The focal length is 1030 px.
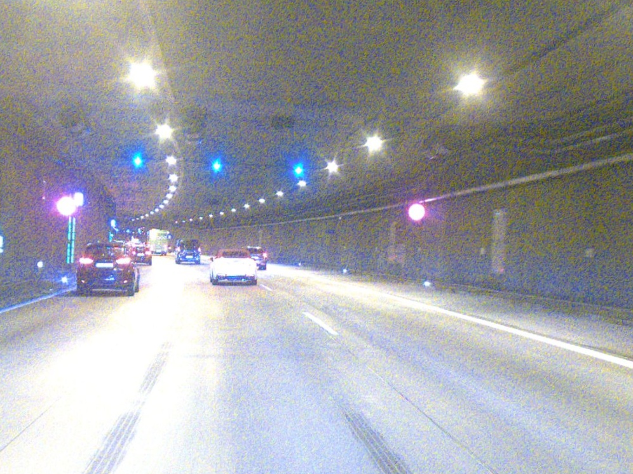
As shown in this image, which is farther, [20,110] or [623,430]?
[20,110]

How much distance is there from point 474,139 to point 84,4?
78.1 ft

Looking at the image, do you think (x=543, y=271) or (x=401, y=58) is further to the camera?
(x=543, y=271)

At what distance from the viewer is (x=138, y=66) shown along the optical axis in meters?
21.6

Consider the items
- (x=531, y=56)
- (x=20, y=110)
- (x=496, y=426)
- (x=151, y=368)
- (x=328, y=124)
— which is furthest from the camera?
(x=328, y=124)

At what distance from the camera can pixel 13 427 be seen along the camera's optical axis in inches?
339

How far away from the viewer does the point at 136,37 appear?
18816 millimetres

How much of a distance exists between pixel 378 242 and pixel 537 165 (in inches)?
1009

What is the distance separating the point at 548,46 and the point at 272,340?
22.2ft

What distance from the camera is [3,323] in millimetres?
19823

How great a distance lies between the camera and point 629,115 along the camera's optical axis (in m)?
24.4

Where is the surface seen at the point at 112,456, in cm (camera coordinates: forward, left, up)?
(742, 149, -153)

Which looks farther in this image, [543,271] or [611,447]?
[543,271]

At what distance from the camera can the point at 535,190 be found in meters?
31.3

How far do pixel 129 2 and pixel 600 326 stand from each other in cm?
1160

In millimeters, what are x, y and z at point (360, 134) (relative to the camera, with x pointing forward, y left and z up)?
(37169, -1596, 3512)

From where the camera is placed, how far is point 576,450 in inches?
314

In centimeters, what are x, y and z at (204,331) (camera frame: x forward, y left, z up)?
(1866, 204, -165)

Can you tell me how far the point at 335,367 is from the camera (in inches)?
532

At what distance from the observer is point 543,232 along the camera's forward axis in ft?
99.7

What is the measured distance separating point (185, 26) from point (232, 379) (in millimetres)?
7543

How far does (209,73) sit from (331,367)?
1051cm

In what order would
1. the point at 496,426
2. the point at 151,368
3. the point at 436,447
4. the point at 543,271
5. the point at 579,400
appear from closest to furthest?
1. the point at 436,447
2. the point at 496,426
3. the point at 579,400
4. the point at 151,368
5. the point at 543,271
